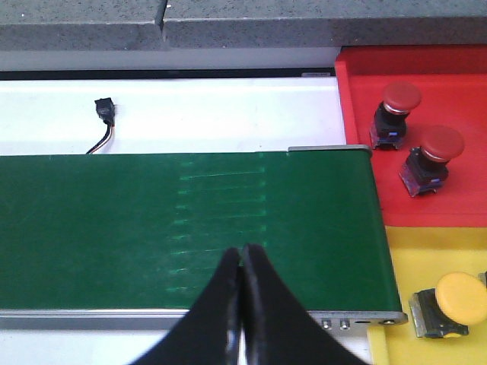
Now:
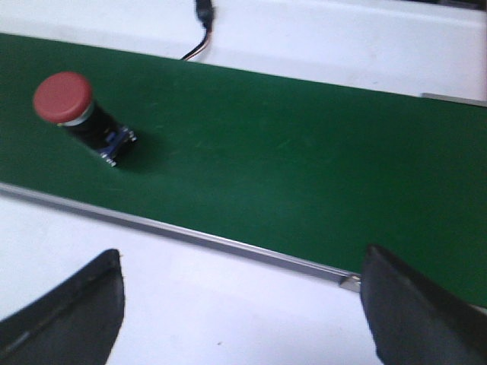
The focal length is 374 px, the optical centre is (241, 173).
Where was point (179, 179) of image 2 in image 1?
[86, 262]
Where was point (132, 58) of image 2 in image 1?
[32, 161]
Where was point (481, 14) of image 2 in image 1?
[334, 80]
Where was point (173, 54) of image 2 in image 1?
[78, 151]
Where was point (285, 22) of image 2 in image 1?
[178, 108]
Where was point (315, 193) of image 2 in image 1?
[215, 248]
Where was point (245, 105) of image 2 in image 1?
[143, 183]
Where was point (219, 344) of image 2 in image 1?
out of view
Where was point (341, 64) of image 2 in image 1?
[230, 135]
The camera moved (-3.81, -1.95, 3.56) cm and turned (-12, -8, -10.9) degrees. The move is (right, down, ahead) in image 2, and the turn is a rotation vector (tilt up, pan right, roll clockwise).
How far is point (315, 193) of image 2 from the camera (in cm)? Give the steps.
Match in image 1: (215, 248)
Lens distortion: small
Without the rotation = (215, 248) rotated by (12, 8, 10.9) degrees = (261, 168)
Parallax in x = 261 - 315 = -54 px
Pixels from centre = 261 - 241 = 20 px
Depth = (focal length * move right - pixels from centre * move ahead) / parallax = (374 * (-3.81) - 20 * 3.56) / (-54) = (-1424.94 - 71.2) / (-54) = -1496.14 / (-54) = 27.7 cm
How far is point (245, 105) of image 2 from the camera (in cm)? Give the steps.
Match in image 1: (143, 183)
Lens distortion: small
Without the rotation = (143, 183) rotated by (12, 8, 10.9) degrees = (203, 91)
Parallax in x = 203 - 245 = -42 px
Pixels from centre = 203 - 241 = -38 px
Depth = (focal length * move right - pixels from centre * move ahead) / parallax = (374 * (-3.81) - (-38) * 3.56) / (-42) = (-1424.94 - (-135.28)) / (-42) = -1289.66 / (-42) = 30.7 cm
